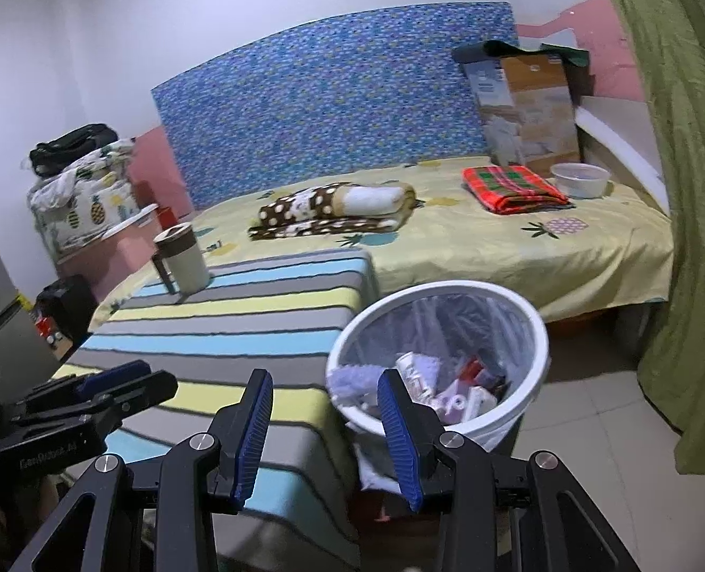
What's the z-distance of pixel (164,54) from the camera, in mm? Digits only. 1265
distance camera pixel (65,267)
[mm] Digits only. 1131
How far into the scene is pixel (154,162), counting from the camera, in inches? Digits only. 62.2
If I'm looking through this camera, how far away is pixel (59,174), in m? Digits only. 0.926
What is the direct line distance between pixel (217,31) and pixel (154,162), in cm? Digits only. 86.0
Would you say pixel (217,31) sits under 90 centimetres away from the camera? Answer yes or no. No.
